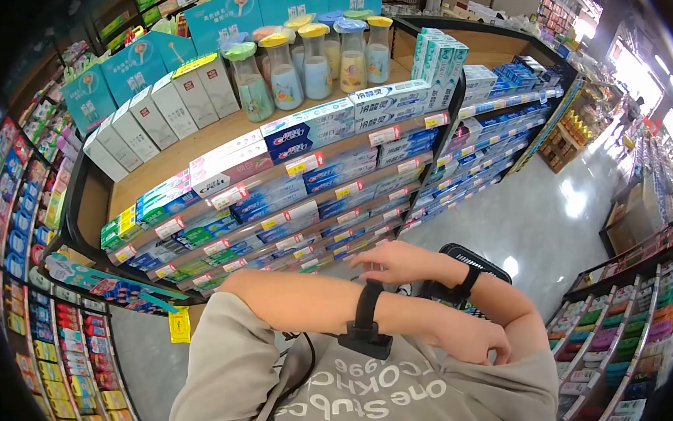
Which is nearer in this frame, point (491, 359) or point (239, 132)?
point (491, 359)

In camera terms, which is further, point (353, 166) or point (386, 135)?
point (353, 166)

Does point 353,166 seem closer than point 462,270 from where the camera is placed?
No

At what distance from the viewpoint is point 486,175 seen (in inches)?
58.13

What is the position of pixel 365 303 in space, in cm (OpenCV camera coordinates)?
(3.2, 10.3, 24.8)

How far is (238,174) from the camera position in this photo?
0.52 metres

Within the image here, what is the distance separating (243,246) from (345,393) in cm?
69.4

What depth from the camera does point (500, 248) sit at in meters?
1.64

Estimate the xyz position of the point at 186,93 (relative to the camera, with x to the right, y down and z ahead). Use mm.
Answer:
(-423, -328, 509)

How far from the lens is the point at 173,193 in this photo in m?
0.48

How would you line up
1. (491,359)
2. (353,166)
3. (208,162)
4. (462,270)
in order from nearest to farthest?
(491,359) < (462,270) < (208,162) < (353,166)

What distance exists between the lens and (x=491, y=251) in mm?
1617

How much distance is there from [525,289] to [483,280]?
1.89 m

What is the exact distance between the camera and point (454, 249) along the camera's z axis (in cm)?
113.4

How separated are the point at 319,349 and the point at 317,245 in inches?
29.70

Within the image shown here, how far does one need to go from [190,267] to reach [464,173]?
142.2cm

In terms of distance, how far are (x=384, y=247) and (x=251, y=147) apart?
0.36m

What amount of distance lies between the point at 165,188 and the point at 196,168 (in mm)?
110

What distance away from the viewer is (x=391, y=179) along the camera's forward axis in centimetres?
88.0

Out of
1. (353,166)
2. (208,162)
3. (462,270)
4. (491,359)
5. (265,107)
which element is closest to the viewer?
(491,359)

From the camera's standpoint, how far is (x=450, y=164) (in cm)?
109.9

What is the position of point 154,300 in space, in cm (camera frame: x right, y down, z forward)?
(-91.4, 44.2, 86.1)

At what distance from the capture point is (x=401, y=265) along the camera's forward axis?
0.39 metres
